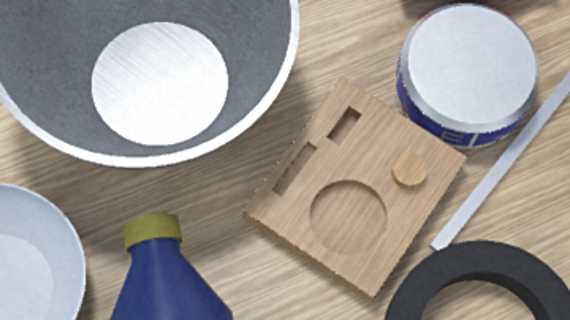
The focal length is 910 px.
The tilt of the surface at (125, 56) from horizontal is 0 deg.
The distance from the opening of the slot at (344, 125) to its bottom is 1 centimetre.
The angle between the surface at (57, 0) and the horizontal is 63 deg.
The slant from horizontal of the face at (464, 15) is 2 deg.
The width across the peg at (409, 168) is 2 centimetres.
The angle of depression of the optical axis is 70 deg.
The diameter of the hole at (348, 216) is 5 centimetres.
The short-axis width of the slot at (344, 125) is 1 centimetre.
